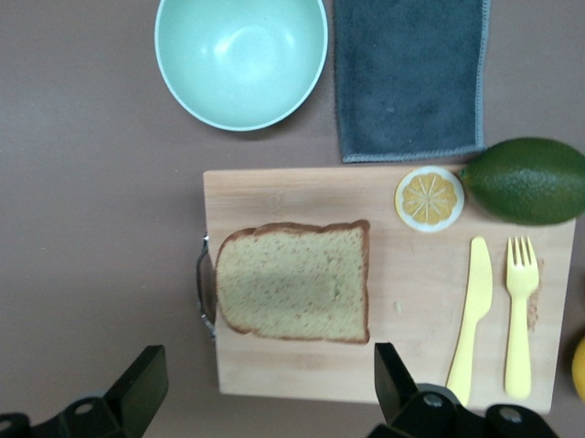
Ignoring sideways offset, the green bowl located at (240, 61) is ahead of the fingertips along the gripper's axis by 167 mm.
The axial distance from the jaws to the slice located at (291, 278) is 160 mm.
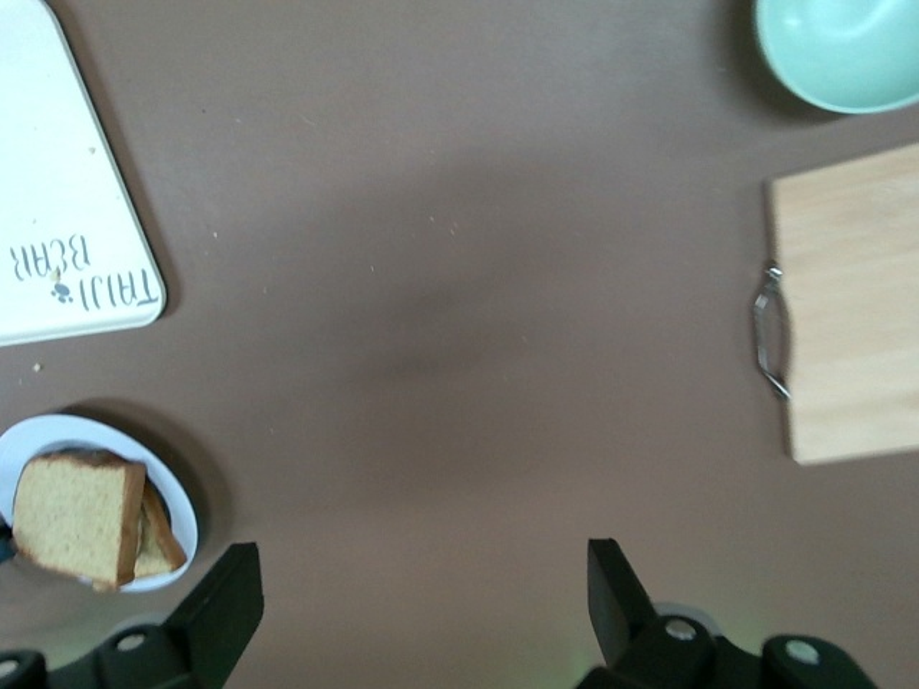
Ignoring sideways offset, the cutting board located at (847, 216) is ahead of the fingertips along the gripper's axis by 226 mm.
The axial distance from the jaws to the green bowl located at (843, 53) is 202 mm.
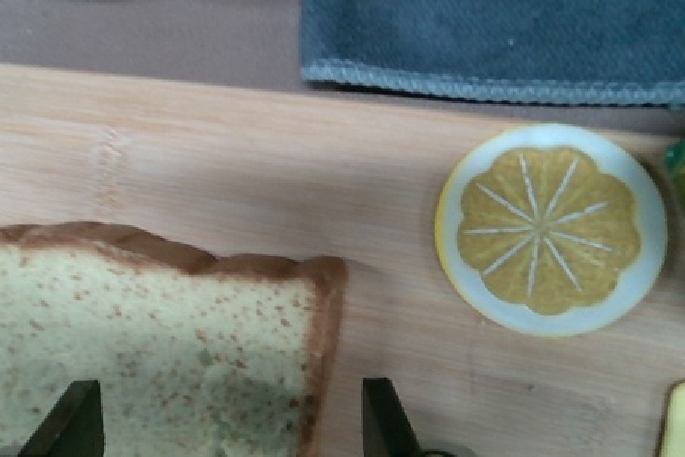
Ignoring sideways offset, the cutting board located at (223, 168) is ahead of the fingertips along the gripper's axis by 29 mm.
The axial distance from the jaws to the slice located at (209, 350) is 11 mm.
